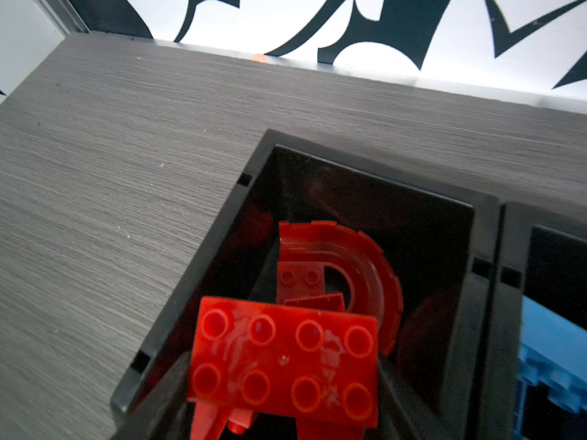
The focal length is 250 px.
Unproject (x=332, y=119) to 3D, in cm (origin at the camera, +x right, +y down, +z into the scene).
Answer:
(3.8, -9.5, 25.1)

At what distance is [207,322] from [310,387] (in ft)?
0.135

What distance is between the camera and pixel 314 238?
0.177 m

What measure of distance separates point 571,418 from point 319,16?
0.353m

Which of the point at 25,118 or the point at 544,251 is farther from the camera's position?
the point at 25,118

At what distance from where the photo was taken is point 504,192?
0.677 ft

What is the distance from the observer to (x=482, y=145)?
22.6 cm

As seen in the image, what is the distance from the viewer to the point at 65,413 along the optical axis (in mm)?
162

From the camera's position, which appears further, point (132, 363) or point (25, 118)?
point (25, 118)

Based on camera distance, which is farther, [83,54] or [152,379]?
[83,54]

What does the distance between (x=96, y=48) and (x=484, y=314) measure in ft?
1.639

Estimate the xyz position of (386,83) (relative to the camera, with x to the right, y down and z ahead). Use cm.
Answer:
(9.7, -13.5, 26.5)

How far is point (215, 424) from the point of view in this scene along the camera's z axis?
8.0 centimetres

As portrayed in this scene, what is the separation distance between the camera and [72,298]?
195 mm

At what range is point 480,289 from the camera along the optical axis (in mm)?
99

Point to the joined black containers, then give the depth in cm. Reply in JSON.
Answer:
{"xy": [325, 152], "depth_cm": 13.3}

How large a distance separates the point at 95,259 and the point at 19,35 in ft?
1.329

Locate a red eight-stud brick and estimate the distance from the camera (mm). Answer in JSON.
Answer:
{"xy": [284, 358], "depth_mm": 85}

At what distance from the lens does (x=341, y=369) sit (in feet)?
0.276
